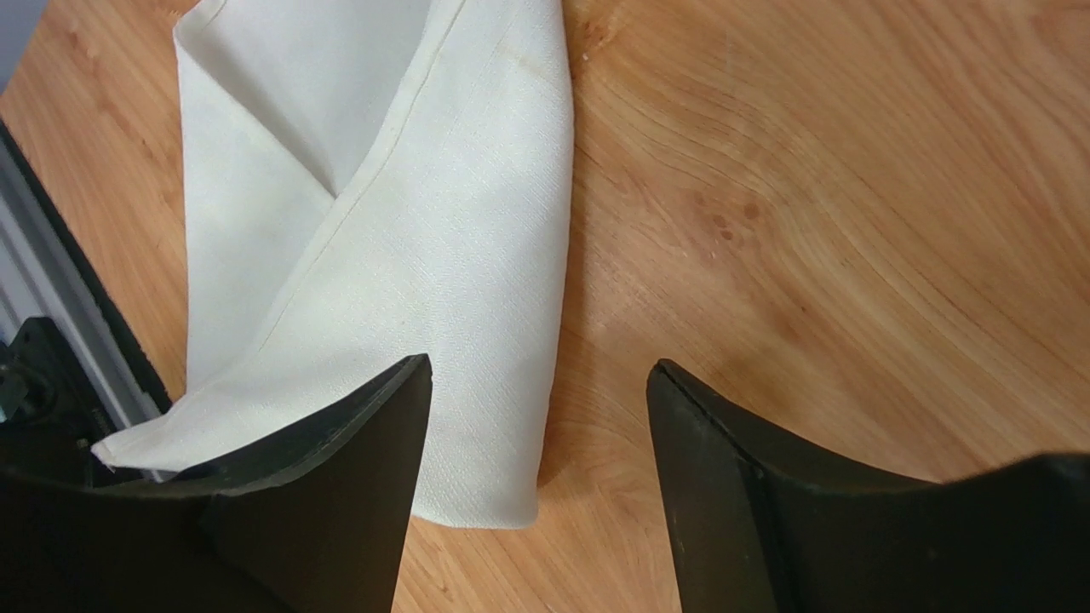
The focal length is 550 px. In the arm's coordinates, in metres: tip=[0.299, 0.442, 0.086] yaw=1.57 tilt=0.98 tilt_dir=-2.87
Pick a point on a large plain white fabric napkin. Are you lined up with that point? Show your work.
Large plain white fabric napkin: at (376, 109)
Going straight down, the gripper lands at: (602, 356)
Error right in the image ≈ -0.104 m
Error up in the image ≈ 0.113 m
Image right, in the arm's axes = (cos(yaw), sin(yaw)) = (cos(1.57), sin(1.57)) = (0.001, 1.000)
Image up, in the arm's axes = (-sin(yaw), cos(yaw)) = (-1.000, 0.001)
Move = error right · image right + error up · image up = -0.104 · (0.001, 1.000) + 0.113 · (-1.000, 0.001) = (-0.113, -0.104) m
Target = tip + move = (0.299, 0.442) + (-0.113, -0.104) = (0.186, 0.338) m
Length of the move = √((-0.113)² + (-0.104)²) = 0.154 m
Lined up (within 0.02 m)? 0.154 ≥ 0.02, so no
